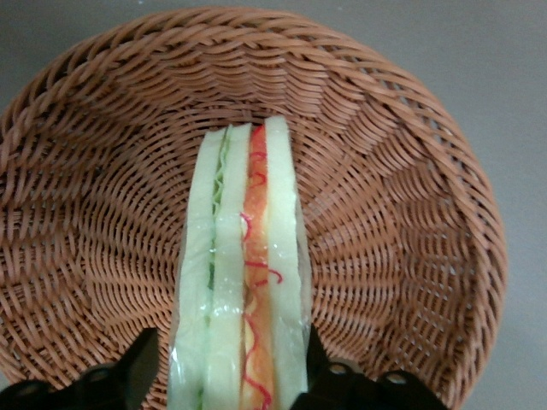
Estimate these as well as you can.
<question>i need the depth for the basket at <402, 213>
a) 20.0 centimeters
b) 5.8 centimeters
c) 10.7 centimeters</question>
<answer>a</answer>
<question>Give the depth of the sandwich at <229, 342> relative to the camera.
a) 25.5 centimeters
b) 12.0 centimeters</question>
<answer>b</answer>
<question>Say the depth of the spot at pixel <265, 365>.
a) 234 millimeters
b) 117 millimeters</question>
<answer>b</answer>
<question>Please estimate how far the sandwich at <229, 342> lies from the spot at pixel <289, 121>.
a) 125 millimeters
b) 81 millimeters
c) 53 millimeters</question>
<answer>a</answer>
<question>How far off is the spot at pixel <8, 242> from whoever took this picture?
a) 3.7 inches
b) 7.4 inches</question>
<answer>b</answer>
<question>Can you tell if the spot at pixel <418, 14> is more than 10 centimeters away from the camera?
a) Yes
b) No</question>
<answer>a</answer>
